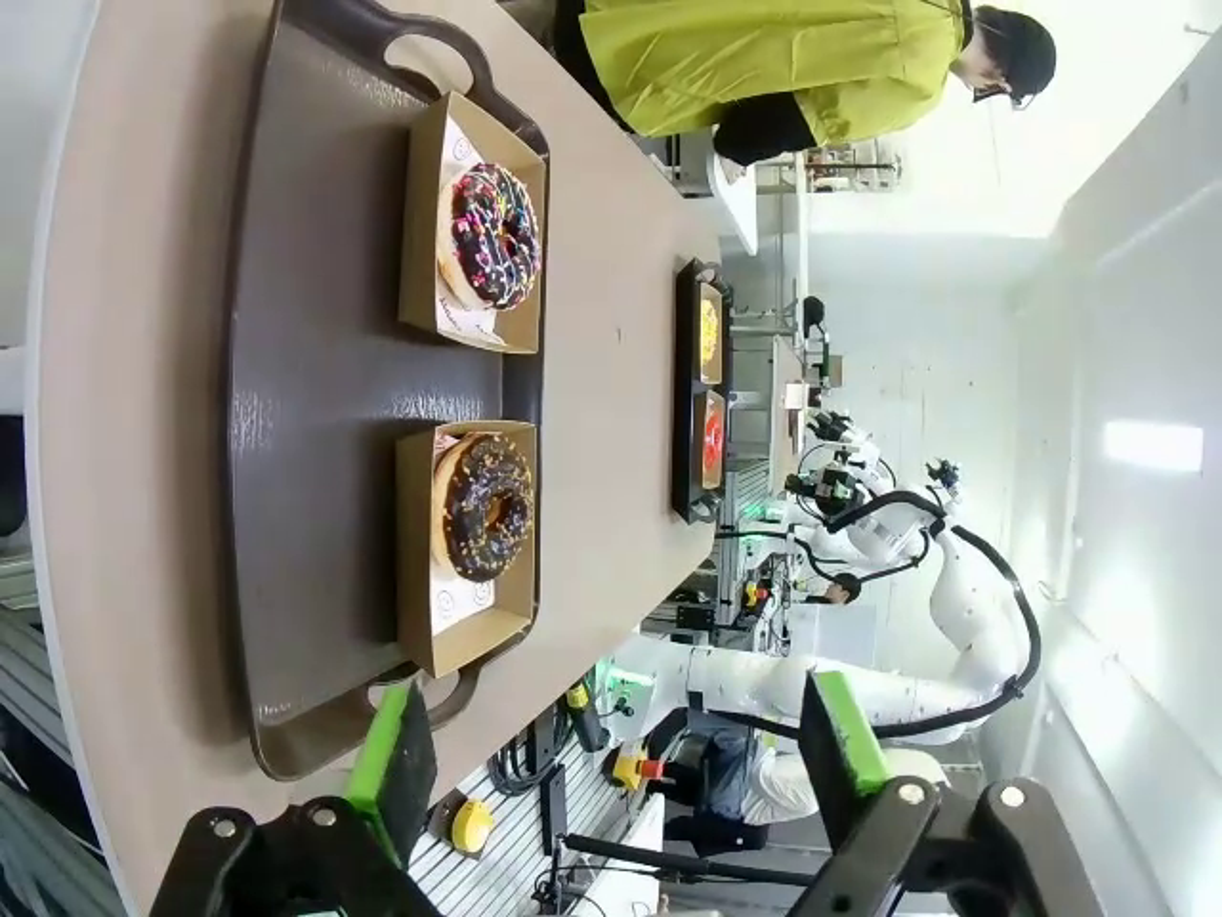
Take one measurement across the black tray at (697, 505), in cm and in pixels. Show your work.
Real size ≈ 38.2 cm
Edge pixels: (698, 520), (705, 264)
Size in pixels = √((705 − 698)² + (520 − 264)²) = 256 px
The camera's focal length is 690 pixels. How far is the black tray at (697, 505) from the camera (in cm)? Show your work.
Depth = focal length × real size ÷ size in pixels = 690 × 38.2 ÷ 256 = 103.0 cm
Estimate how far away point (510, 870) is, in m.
0.842
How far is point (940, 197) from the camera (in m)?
3.838
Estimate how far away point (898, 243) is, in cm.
403.4
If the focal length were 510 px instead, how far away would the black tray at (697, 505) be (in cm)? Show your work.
Depth = focal length × real size ÷ size in pixels = 510 × 38.2 ÷ 256 = 76.1 cm
